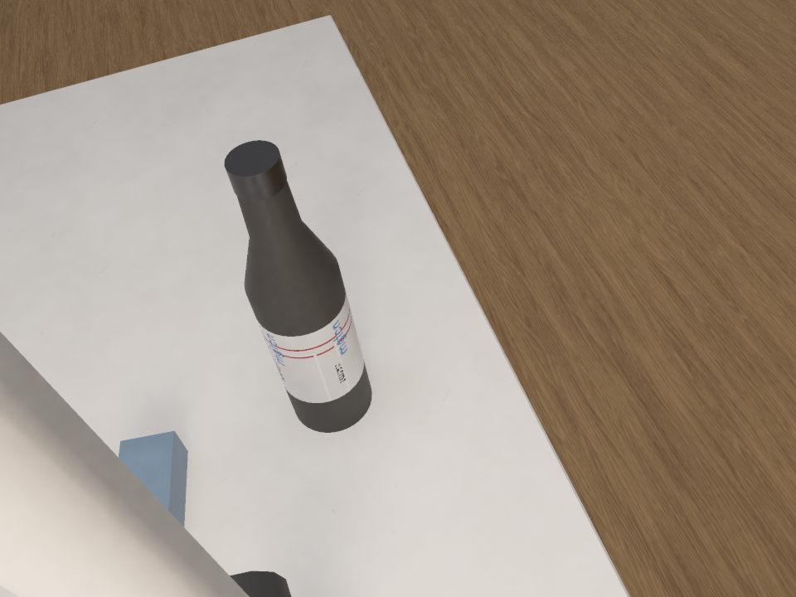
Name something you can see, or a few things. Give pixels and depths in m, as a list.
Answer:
- bottle (298,296): 0.451 m

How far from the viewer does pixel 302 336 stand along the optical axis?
0.47m

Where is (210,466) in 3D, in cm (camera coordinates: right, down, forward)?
(-13.6, 12.1, 55.3)

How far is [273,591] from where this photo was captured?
13.56 inches

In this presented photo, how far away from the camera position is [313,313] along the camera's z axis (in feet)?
1.51

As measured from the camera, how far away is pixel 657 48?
238.5cm

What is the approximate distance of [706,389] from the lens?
157.7 cm

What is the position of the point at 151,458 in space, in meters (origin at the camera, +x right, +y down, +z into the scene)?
(-0.170, 0.110, 0.528)

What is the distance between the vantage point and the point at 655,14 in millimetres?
2511

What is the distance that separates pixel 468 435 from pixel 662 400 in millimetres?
1147

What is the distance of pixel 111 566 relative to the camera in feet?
0.68

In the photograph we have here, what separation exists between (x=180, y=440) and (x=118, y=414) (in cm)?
7.5

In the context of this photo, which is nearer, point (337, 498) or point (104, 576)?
point (104, 576)

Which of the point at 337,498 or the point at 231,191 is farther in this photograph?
the point at 231,191

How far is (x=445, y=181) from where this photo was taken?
2.10 meters

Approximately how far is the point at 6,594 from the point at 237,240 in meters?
0.34

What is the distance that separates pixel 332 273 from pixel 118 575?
0.893 ft
